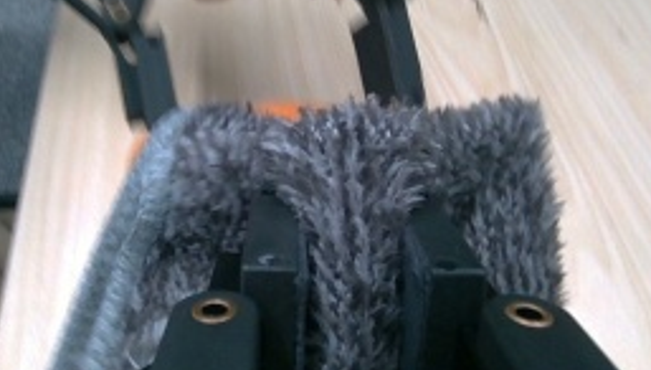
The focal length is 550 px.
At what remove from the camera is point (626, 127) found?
30.4 cm

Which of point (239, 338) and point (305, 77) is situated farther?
point (305, 77)

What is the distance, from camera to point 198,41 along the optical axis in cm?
31.8

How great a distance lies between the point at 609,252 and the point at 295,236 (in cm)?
22.1

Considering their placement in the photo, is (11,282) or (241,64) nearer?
(11,282)

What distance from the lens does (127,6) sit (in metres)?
0.138

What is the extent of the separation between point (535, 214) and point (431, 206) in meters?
0.018

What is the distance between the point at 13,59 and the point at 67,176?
1.178 meters

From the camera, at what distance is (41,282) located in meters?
0.221

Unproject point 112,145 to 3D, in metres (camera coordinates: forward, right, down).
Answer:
(0.267, -0.107, -0.020)

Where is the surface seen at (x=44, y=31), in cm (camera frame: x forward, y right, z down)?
(128.7, -68.7, -37.4)

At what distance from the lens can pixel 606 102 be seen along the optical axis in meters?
0.314

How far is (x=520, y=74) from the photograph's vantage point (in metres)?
0.323

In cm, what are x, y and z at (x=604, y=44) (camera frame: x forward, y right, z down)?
(34.6, 16.8, -8.6)

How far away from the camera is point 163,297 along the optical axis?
0.086m

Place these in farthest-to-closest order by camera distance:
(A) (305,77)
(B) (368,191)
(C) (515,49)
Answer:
(C) (515,49) → (A) (305,77) → (B) (368,191)

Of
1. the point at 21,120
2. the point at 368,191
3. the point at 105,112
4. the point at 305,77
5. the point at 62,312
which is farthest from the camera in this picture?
the point at 21,120

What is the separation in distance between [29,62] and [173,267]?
134.9cm

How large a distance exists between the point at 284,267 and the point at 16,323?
0.616 feet

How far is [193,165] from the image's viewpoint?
0.082 meters

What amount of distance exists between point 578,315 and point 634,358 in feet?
0.080

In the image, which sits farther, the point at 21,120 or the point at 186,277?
the point at 21,120

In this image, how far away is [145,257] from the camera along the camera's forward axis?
8.3cm
